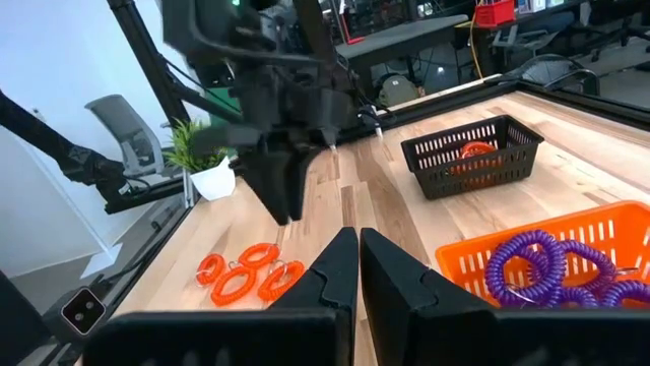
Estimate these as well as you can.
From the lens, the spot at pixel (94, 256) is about 2.951 meters away.
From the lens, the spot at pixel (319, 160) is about 0.701 meters away.
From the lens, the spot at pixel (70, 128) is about 2.822 meters away.
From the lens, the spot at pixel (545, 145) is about 0.470 meters away.
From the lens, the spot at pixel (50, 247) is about 2.916 meters away.
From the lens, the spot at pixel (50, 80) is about 2.706 meters away.
